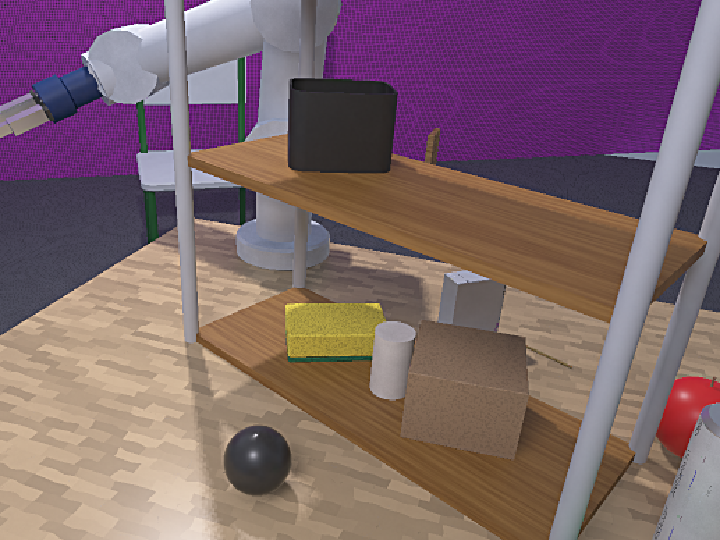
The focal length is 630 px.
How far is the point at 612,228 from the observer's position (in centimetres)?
51.5

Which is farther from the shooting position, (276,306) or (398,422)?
(276,306)

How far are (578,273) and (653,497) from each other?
0.257 metres

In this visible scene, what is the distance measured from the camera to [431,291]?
888mm

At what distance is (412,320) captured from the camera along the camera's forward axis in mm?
808

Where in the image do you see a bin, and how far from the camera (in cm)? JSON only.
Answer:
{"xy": [340, 125], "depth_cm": 58.9}

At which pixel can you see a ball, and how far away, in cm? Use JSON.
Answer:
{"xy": [256, 459], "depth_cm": 49.0}

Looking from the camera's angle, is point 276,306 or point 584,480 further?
point 276,306

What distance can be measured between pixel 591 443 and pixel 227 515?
0.282 metres

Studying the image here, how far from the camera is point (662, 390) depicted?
0.562 meters

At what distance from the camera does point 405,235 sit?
47.6cm

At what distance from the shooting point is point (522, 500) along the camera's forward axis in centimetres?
52.6

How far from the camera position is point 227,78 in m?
2.360

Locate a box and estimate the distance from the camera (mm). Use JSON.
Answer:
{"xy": [467, 388], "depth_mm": 548}

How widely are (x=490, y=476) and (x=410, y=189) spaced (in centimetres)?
26.1

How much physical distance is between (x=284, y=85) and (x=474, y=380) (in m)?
0.480

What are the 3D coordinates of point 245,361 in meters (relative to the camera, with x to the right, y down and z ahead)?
(-0.125, 0.099, 0.676)

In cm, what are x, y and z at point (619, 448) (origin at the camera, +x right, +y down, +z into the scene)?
(23.9, 16.6, 59.7)

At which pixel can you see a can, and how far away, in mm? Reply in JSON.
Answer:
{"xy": [719, 491], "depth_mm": 441}

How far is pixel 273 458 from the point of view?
1.624 ft

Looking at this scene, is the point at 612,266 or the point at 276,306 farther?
the point at 276,306
